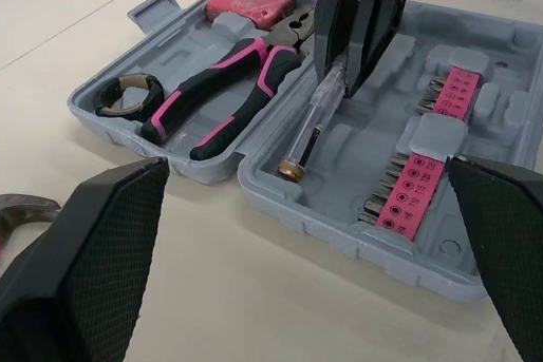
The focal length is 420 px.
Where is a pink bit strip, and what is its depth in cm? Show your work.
Position in the image: (454, 98)
Endpoints: (443, 88), (472, 99)
Span in the image = sqrt((472 - 443)^2 + (99 - 88)^2) = 31 px
Physical span: about 1.5 cm
Depth = focal length * physical span / span in the image = 420 * 1.5 / 31 = 20.3 cm
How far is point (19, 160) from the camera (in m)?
0.259
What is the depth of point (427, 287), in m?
0.160
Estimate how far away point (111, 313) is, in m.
0.069
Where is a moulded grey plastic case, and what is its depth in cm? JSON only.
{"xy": [375, 125], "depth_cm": 22.8}
